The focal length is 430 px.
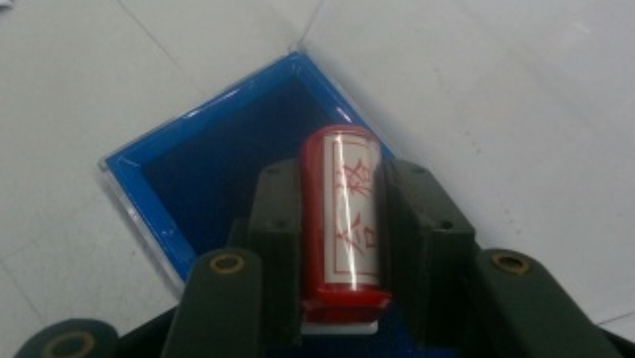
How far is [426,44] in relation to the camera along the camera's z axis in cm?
19.5

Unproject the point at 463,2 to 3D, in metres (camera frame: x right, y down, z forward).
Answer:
(0.070, -0.085, 0.207)

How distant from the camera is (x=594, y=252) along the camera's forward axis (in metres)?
0.171

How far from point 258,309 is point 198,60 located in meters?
0.141

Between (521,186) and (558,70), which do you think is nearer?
(521,186)

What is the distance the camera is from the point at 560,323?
0.058 metres

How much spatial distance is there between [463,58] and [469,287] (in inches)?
5.88

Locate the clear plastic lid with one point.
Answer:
(517,103)

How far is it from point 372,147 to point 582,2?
19.1cm

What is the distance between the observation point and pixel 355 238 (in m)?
0.087

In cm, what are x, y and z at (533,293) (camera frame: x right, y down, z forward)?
(3.2, 1.7, 6.4)

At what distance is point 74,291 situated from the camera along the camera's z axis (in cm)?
14.0

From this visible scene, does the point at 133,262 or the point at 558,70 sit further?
the point at 558,70

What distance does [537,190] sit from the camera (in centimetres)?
17.7

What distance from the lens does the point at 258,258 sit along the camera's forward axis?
0.072 metres

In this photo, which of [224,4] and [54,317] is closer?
[54,317]

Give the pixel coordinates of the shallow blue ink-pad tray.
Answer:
(182, 159)

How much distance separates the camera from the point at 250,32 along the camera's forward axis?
18.5cm

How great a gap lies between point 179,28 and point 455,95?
0.123 metres
